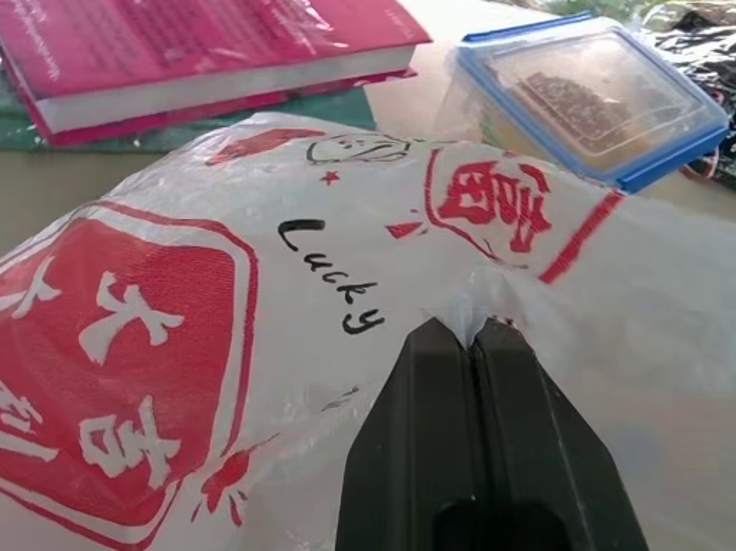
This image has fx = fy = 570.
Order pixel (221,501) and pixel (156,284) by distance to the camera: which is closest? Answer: Pixel (221,501).
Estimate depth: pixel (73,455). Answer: Approx. 123 millimetres.
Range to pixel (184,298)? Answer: Approx. 127 millimetres.
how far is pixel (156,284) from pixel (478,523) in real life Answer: Approx. 94 millimetres.
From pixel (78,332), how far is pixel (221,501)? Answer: Approx. 51 millimetres.
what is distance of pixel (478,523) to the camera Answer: Approx. 59 millimetres.
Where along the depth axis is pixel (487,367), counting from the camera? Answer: Approx. 82 millimetres.
